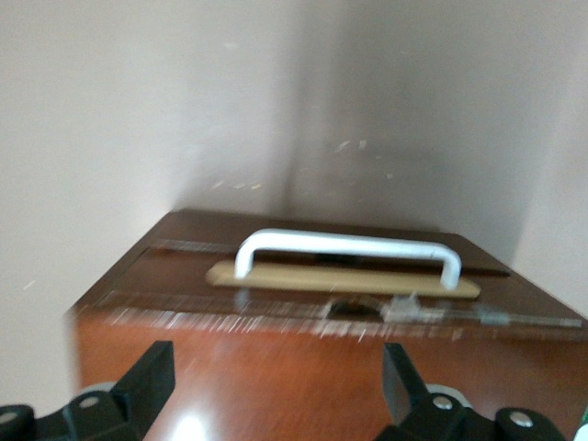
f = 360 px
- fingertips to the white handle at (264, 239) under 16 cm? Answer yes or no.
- Yes.
